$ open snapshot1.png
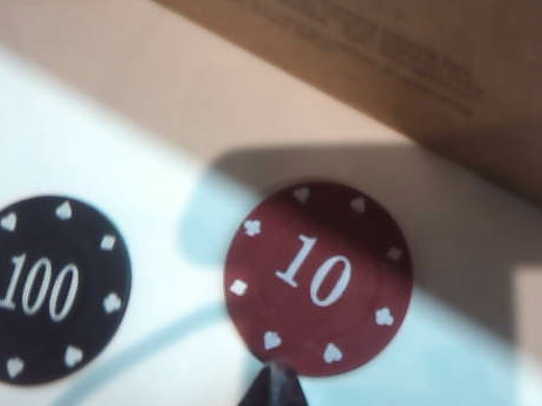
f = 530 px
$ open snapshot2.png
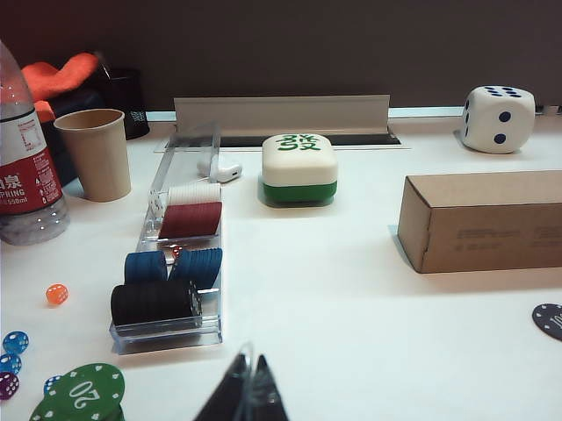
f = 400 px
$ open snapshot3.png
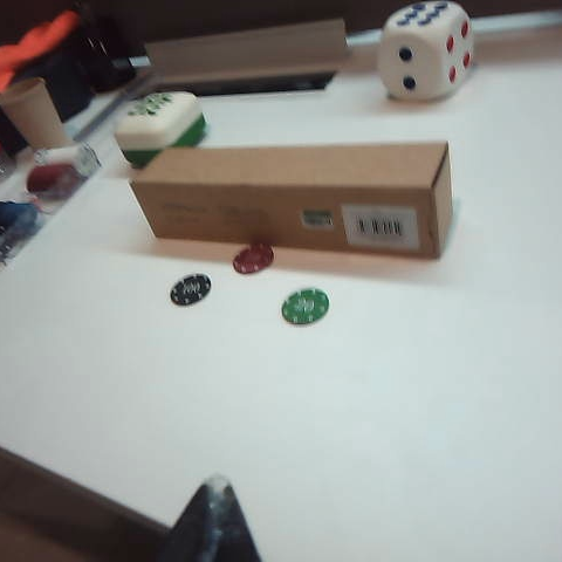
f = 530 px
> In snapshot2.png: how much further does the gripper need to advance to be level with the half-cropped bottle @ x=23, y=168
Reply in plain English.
0.273 meters more.
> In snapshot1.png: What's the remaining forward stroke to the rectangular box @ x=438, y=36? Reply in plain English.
Approximately 0.007 meters.
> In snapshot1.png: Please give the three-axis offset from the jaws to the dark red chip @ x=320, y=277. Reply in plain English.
About 0.007 meters right, 0.005 meters up and 0.018 meters forward.
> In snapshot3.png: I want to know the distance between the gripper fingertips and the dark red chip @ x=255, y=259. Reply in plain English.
It's 0.394 meters.
